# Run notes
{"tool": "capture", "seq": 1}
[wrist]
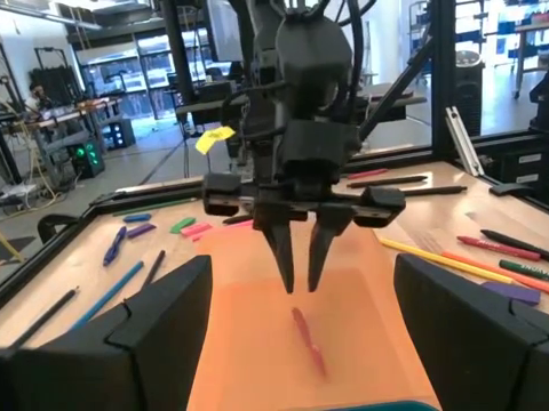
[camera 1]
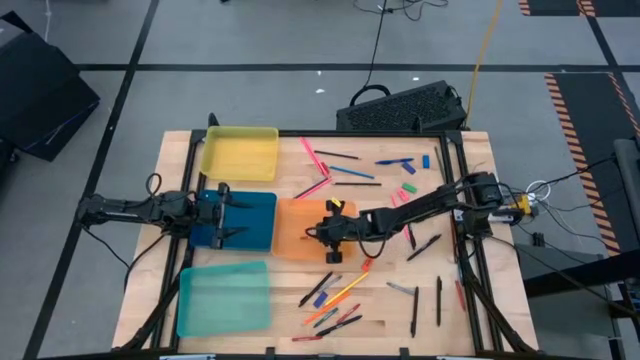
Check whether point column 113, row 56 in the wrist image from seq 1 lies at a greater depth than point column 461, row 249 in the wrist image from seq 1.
Yes.
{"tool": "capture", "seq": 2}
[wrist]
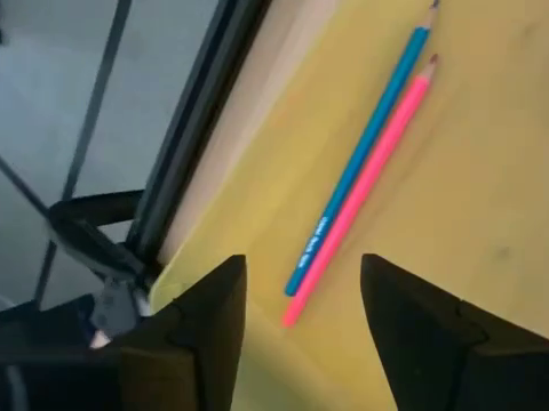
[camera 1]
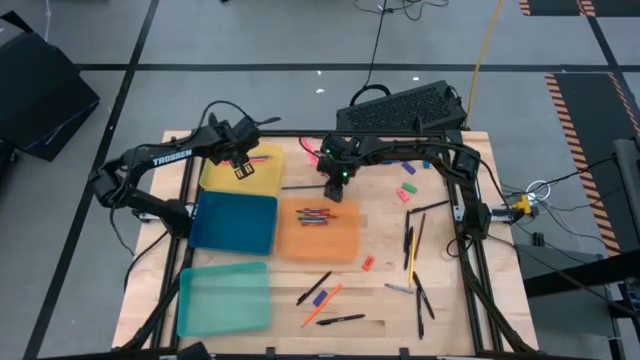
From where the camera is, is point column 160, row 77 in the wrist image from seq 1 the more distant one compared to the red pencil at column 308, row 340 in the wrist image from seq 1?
Yes.
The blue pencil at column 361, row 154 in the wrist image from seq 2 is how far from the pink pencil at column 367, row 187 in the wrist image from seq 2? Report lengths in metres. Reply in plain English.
About 0.02 m, straight-line.
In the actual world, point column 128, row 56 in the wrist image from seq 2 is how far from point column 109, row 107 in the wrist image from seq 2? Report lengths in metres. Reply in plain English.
Around 0.23 m.
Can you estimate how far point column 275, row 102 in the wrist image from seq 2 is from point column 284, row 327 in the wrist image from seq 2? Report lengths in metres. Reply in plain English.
About 0.14 m apart.
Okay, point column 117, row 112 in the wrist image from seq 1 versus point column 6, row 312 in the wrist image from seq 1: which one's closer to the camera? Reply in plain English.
The closer one is point column 6, row 312 in the wrist image from seq 1.
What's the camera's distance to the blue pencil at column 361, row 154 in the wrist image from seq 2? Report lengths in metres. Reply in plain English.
0.20 m.
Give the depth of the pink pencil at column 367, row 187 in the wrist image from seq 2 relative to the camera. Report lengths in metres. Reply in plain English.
The pink pencil at column 367, row 187 in the wrist image from seq 2 sits about 0.20 m away.
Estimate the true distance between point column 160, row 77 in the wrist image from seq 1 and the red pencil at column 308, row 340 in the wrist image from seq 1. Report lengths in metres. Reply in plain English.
~5.45 m
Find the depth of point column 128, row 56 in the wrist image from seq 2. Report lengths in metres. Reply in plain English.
I'd estimate 1.41 m.
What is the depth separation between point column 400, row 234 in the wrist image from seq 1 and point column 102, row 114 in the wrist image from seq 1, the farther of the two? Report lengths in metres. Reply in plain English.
by 4.62 m
